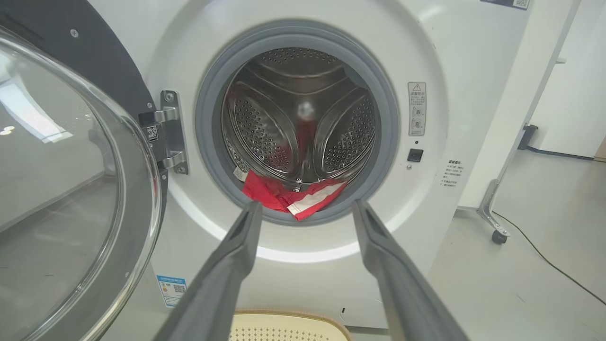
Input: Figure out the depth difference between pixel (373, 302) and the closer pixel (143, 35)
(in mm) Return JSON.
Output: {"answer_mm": 186}
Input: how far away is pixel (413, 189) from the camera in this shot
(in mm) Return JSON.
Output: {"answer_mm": 359}
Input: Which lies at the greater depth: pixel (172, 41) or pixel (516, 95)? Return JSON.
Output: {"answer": "pixel (516, 95)"}
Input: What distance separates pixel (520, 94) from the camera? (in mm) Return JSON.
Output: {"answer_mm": 807}
